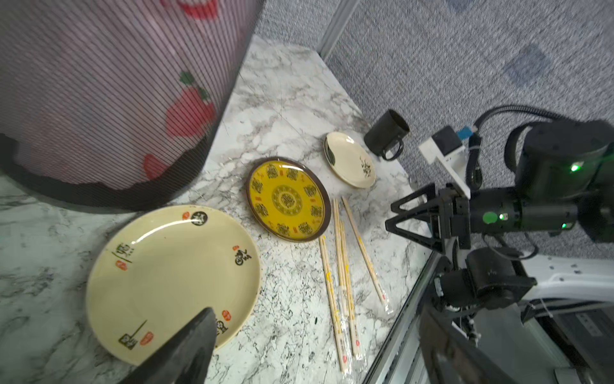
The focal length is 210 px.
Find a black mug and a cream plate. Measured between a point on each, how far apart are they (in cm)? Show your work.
Black mug: at (389, 131), depth ≈ 55.0 cm
Cream plate: at (348, 159), depth ≈ 50.9 cm
Offset in the image plane ≈ 13.2 cm
Depth offset = 55.0 − 50.9 = 4.1 cm
Distance = √(offset in the image plane² + depth offset²) = √(13.2² + 4.1²) = 13.8 cm
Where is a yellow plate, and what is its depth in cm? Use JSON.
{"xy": [177, 264], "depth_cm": 22.6}
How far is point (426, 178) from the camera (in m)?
0.700
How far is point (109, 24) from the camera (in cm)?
11.0
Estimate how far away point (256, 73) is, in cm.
48.0
